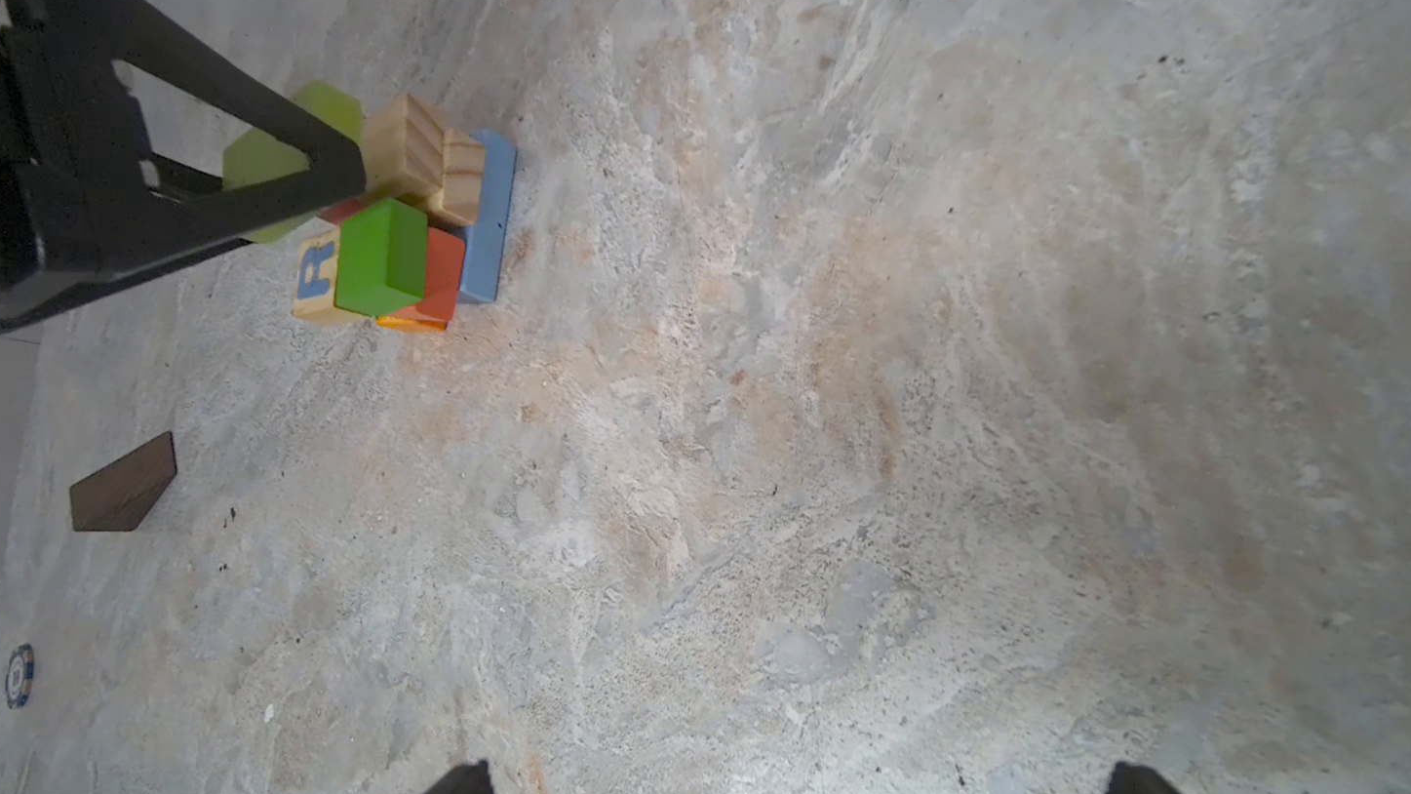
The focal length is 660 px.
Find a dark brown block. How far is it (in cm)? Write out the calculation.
Location: (122, 483)
Edge pixels: (72, 524), (176, 465)
Apparent size = √((176 − 72)² + (524 − 465)²) = 120 px
Real size ≈ 6.8 cm
Distance = focal length × real size ÷ apparent size = 660 × 6.8 ÷ 120 = 37.4 cm
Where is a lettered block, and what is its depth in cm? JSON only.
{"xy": [317, 280], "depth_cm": 24.4}
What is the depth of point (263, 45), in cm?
39.3
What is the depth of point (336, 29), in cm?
35.2
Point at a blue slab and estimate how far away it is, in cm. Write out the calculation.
Location: (489, 224)
Edge pixels: (472, 303), (496, 132)
Apparent size = √((496 − 472)² + (303 − 132)²) = 173 px
Real size ≈ 6.5 cm
Distance = focal length × real size ÷ apparent size = 660 × 6.5 ÷ 173 = 24.8 cm
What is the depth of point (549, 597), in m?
0.231
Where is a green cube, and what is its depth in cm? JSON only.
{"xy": [382, 256], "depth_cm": 22.6}
